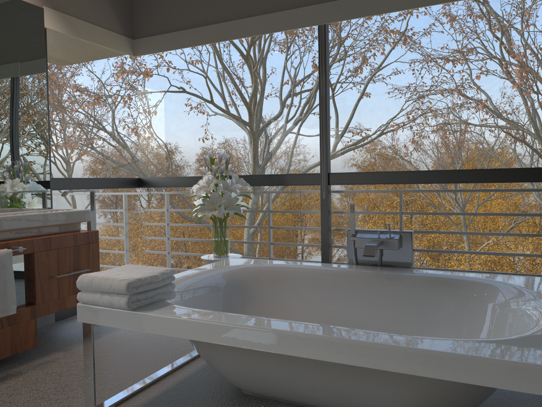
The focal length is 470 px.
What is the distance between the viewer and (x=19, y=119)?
322 cm

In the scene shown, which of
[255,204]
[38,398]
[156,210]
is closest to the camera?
[38,398]

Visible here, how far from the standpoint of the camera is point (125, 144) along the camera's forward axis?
15588mm

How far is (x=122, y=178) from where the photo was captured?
4151mm

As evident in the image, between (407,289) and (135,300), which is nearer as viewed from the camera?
(135,300)

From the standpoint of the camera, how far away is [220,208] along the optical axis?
3266 mm

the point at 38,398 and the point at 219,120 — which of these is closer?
the point at 38,398

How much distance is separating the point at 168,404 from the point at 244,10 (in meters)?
2.95

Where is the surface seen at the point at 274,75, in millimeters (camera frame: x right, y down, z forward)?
(50, -1544, 5887)

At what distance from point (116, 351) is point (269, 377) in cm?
130

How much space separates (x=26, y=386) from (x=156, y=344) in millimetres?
792

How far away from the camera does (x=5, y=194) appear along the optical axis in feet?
10.3

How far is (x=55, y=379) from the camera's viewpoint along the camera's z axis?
2.48m

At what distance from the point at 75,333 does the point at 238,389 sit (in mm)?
1504

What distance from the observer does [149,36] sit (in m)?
4.18

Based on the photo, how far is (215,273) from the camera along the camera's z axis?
279cm

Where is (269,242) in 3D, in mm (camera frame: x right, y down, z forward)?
(-30, 720, 7657)

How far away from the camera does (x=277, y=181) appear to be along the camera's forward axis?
374 cm

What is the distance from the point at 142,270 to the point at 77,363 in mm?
983

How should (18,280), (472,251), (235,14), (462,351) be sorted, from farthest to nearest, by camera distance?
1. (472,251)
2. (235,14)
3. (18,280)
4. (462,351)

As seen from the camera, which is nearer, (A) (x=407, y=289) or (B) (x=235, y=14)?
(A) (x=407, y=289)

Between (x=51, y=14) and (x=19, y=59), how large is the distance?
1.57ft

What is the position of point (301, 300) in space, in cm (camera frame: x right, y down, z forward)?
(18, 60, 278)
